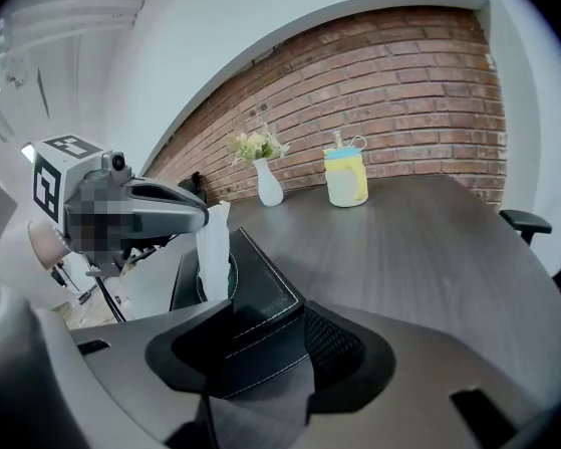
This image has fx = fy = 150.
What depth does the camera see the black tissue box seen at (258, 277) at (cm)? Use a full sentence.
The black tissue box seen at (258, 277) sits 14.2 centimetres from the camera.
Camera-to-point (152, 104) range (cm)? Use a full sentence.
As far as I can tell, point (152, 104) is 74.2 centimetres from the camera.
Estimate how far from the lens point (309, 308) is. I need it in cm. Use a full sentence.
In this image, the depth of point (309, 308) is roughly 8.4 centimetres.
